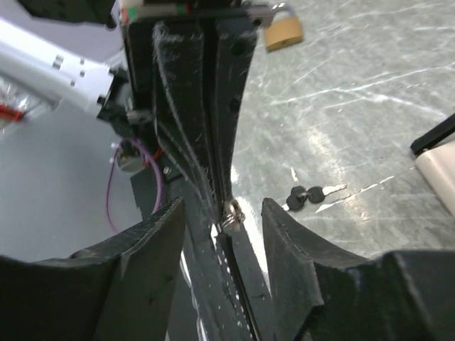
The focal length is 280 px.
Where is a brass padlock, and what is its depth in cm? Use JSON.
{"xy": [284, 30], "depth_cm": 49.6}
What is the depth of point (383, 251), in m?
0.34
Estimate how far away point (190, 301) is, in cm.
39.7
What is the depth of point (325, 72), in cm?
45.6
